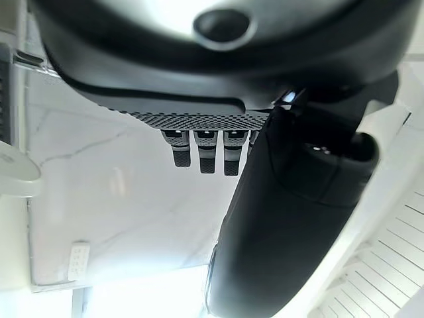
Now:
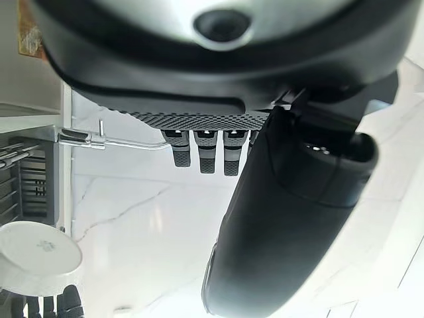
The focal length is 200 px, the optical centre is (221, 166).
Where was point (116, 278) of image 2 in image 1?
[73, 213]
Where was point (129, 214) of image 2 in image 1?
[87, 153]
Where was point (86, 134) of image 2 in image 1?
[41, 59]
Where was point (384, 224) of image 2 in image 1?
hidden
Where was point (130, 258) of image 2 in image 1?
[87, 196]
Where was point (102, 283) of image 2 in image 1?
[59, 217]
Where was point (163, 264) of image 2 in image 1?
[122, 204]
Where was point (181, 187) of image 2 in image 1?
[141, 133]
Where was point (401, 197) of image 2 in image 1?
hidden
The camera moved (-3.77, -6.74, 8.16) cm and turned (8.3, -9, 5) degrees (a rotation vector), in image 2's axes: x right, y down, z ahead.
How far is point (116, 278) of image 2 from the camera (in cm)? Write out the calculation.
Match in image 1: (73, 213)
Lens distortion: small
With the camera's turn undone = (73, 213) rotated by (-8.3, 9, -5) degrees = (117, 250)
Shift in y = 250 - 278 = -28 px
Pixels from centre = 250 - 166 = 84 px
Depth = (focal length · move down - pixels from centre · move ahead) / shift = (200 · (-6.74) - 84 · 8.16) / (-28) = (-1348 - 685.44) / (-28) = -2033.44 / (-28) = 72.6 cm
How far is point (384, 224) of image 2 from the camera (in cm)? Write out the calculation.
Match in image 1: hidden, so can't triangulate
Depth ≈ 122.5 cm
